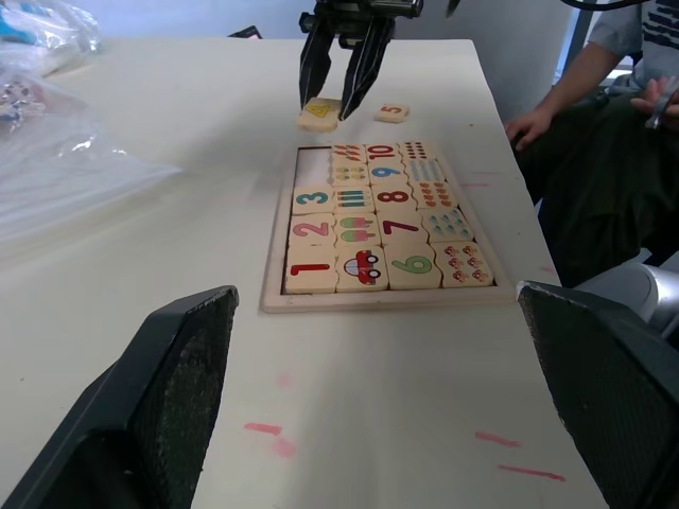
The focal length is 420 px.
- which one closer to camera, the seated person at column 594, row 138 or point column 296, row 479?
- point column 296, row 479
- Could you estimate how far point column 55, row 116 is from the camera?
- roughly 41.1 cm
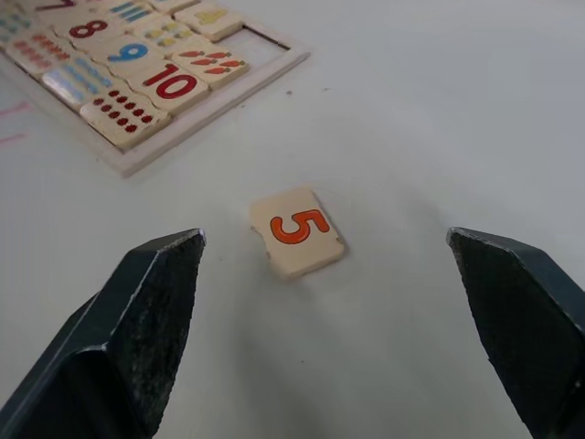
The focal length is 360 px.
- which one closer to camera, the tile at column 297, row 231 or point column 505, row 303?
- point column 505, row 303
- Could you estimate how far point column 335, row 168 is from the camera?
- roughly 15.7 cm
